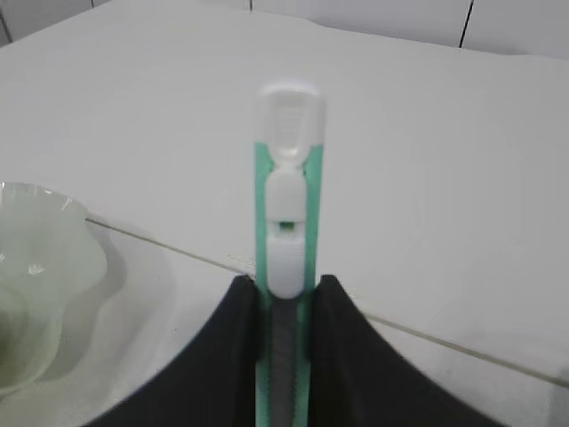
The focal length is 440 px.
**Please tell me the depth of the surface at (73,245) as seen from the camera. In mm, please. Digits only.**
332

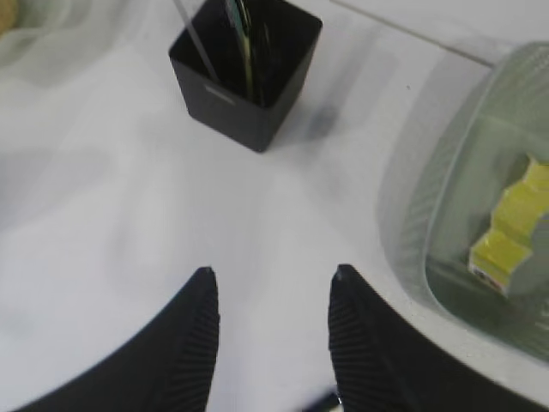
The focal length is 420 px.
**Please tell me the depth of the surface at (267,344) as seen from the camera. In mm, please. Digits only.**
325

